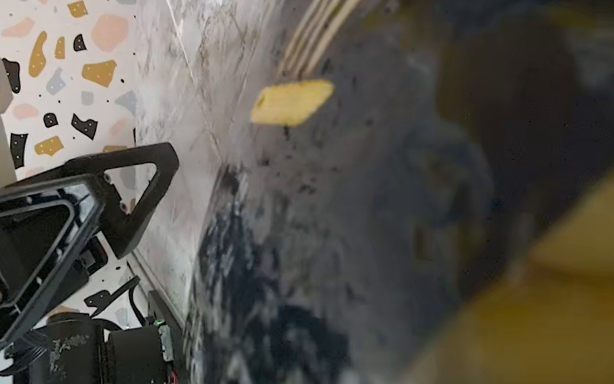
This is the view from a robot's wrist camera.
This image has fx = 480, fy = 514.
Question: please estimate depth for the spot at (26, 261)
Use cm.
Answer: 21.5

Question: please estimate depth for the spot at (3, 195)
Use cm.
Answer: 20.0

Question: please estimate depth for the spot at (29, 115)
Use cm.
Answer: 68.7

